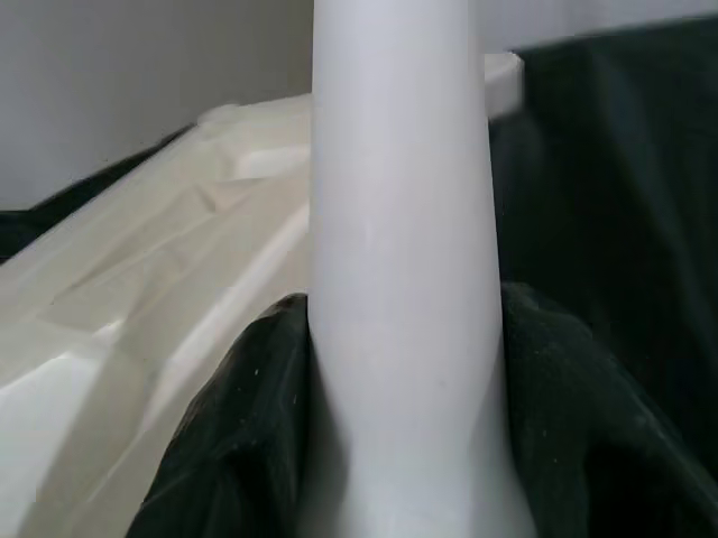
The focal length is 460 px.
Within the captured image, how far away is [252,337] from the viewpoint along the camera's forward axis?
0.248ft

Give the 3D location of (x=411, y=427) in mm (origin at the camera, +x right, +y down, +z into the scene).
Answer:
(8, 25, 70)

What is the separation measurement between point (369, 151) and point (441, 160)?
0.013m

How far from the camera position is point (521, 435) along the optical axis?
0.070 meters

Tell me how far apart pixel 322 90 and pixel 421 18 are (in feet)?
0.076

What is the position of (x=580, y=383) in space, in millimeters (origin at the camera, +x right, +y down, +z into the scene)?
(29, 16, 59)

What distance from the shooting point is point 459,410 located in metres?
0.071

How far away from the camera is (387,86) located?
84 mm

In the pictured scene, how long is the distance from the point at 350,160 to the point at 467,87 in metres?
0.027

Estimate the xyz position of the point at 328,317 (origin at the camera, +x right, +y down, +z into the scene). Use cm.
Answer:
(-0.6, 1.0, 7.9)

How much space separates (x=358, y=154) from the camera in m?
0.082

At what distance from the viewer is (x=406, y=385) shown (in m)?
0.071

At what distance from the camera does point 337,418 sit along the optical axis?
0.241 ft

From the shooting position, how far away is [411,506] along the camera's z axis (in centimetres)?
6.8

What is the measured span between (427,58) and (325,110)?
2.2 centimetres

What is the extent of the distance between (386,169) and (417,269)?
0.019 meters

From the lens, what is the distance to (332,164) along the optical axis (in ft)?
0.281
